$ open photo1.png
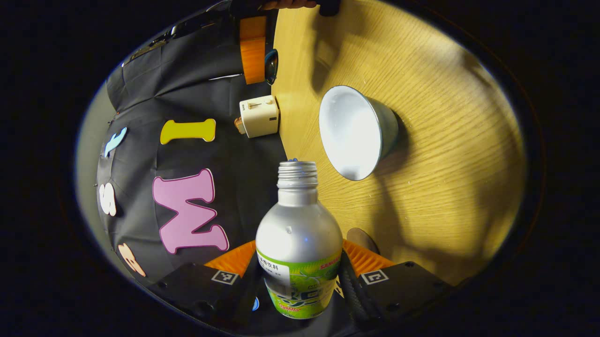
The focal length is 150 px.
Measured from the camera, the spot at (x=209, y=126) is 558 mm away.
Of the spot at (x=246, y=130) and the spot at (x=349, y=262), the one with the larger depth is the spot at (x=246, y=130).
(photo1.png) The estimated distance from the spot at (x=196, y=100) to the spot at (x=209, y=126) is 188 mm.
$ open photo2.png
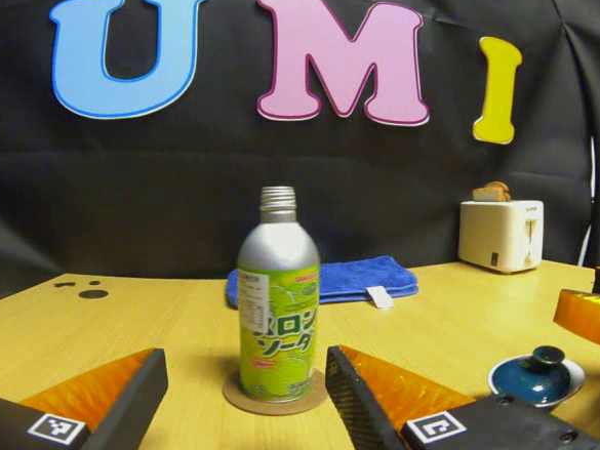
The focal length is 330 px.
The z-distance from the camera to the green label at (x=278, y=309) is 221 mm.
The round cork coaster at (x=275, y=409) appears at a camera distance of 227 mm.
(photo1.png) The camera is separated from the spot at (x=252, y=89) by 593 mm.
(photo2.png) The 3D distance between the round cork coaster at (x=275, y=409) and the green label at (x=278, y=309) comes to 104 mm.
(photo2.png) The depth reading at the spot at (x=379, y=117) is 602 mm.
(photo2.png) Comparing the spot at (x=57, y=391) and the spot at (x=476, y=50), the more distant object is the spot at (x=476, y=50).
